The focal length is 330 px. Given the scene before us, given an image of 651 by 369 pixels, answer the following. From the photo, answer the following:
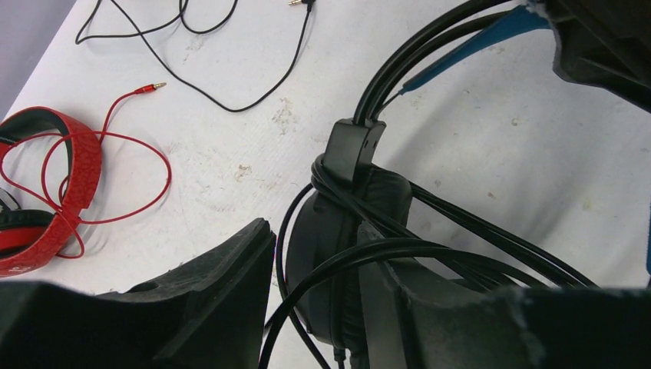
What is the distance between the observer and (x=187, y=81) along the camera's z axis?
37.0cm

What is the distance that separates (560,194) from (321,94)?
220 millimetres

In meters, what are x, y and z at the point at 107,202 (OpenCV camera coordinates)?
(-0.256, 0.016, 0.389)

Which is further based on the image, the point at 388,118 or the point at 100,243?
the point at 100,243

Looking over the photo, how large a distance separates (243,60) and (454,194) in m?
0.250

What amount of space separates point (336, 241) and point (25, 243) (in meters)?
0.372

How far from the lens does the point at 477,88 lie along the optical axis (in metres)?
0.280

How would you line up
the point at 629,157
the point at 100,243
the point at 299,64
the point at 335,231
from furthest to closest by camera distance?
the point at 100,243, the point at 299,64, the point at 629,157, the point at 335,231

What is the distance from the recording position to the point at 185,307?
60mm

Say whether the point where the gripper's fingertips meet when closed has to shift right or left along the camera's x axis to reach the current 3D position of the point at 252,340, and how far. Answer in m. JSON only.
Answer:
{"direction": "left", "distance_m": 0.019}

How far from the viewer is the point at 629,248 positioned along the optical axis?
0.786 ft

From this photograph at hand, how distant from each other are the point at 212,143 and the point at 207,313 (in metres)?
0.307

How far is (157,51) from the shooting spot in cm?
38.6

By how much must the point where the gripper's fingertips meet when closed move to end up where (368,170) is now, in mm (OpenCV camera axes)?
(29, -27, 29)

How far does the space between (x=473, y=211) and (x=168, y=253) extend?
0.308 meters

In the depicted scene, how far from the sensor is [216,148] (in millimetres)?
351

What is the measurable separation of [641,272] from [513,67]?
17.9 centimetres

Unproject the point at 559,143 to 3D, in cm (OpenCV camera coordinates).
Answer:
(18.5, -3.6, 25.8)

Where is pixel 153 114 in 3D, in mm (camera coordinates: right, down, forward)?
(-196, -85, 380)

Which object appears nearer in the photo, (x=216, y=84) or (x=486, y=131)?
(x=486, y=131)

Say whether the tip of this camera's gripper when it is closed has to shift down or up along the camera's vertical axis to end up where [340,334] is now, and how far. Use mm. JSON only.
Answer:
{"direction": "down", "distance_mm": 55}

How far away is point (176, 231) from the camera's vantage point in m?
0.357

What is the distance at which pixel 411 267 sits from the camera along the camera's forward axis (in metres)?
0.090

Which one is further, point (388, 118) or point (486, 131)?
point (388, 118)

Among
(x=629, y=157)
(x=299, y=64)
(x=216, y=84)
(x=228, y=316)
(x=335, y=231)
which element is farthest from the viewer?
(x=216, y=84)

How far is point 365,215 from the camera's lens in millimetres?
159

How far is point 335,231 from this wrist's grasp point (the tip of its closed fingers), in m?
0.020
